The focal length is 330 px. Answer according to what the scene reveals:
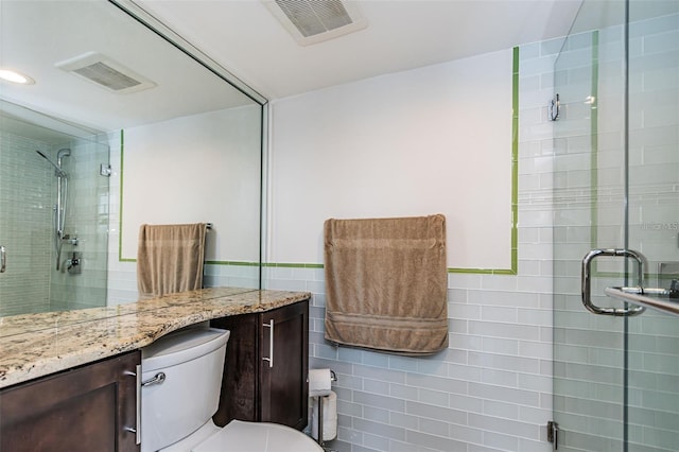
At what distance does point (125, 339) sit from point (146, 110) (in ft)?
3.89

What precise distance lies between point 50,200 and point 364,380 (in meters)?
1.71

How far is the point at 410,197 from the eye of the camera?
181 centimetres

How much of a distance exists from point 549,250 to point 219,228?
177 cm

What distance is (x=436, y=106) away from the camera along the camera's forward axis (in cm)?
178

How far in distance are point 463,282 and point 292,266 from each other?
1028mm

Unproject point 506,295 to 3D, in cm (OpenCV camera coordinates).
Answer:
(82, 34, 161)

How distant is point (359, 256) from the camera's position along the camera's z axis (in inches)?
71.5

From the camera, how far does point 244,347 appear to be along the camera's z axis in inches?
60.7

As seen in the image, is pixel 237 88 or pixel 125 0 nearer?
pixel 125 0

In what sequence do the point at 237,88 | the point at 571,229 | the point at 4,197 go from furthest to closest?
the point at 237,88
the point at 571,229
the point at 4,197

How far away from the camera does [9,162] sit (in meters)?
1.20

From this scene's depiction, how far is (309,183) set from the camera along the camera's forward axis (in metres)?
2.08

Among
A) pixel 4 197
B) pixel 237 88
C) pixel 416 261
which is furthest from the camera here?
pixel 237 88

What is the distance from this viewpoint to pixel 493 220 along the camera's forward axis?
1.64 metres

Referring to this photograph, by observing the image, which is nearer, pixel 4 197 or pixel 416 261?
pixel 4 197

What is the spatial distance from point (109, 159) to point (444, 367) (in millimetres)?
1907

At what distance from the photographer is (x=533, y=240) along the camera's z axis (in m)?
1.57

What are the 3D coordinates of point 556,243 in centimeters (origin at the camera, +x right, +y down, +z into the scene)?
(100, 8, 152)

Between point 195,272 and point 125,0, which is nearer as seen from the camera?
point 125,0

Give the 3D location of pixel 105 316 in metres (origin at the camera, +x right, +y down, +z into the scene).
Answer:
(-0.88, 0.34, 1.24)

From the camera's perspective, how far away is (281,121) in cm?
220

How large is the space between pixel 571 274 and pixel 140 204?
77.2 inches
